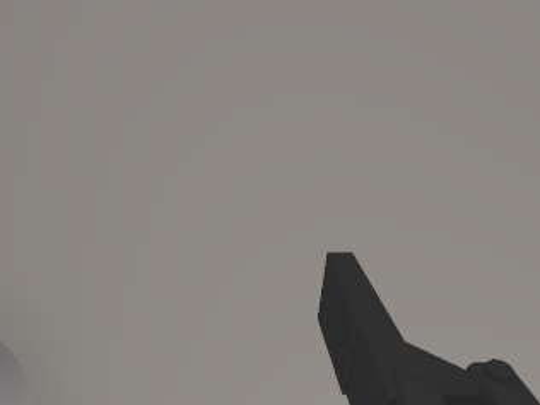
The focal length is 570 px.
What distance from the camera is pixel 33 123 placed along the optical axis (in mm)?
220

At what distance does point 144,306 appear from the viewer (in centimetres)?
27.1

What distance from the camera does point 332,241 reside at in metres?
0.27

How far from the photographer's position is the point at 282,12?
219 millimetres

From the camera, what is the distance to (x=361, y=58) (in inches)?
9.15

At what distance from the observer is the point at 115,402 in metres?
0.30

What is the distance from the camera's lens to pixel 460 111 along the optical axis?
25.1 cm
